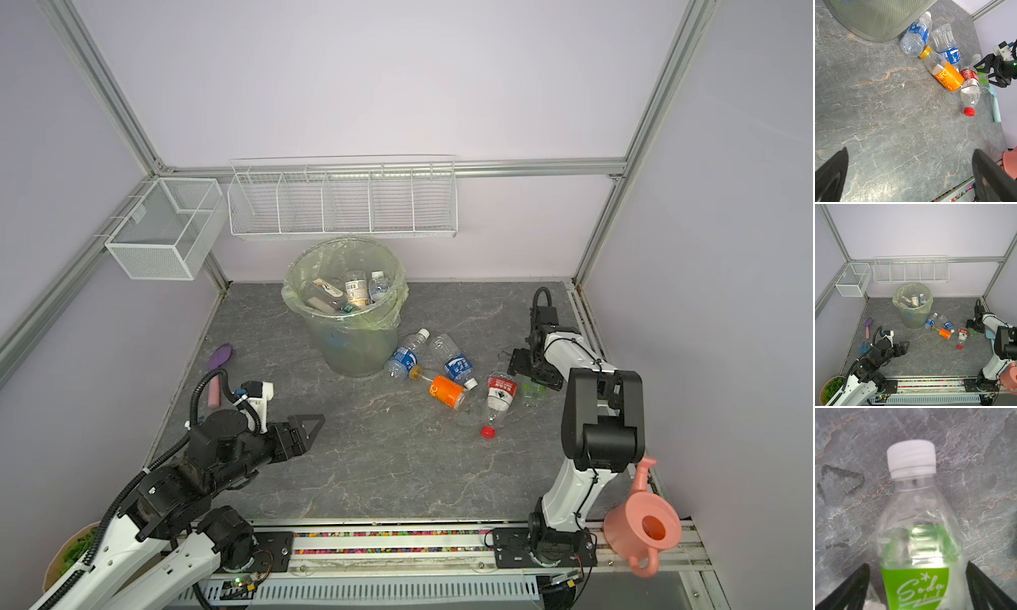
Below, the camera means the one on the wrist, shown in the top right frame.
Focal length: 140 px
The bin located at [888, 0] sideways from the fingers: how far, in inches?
1.0 in to the left, approximately.
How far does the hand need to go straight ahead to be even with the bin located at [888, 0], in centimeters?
19.8 cm forward.
